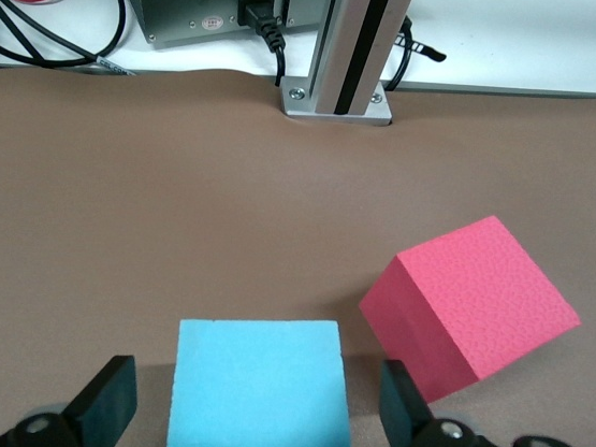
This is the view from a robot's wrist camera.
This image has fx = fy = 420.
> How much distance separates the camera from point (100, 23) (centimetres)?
34.5 cm
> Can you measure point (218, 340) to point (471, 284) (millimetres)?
110 mm
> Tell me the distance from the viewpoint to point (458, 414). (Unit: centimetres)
21.1 cm
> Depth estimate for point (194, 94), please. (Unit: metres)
0.297 m
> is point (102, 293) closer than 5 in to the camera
no
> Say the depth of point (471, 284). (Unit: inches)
7.2 in
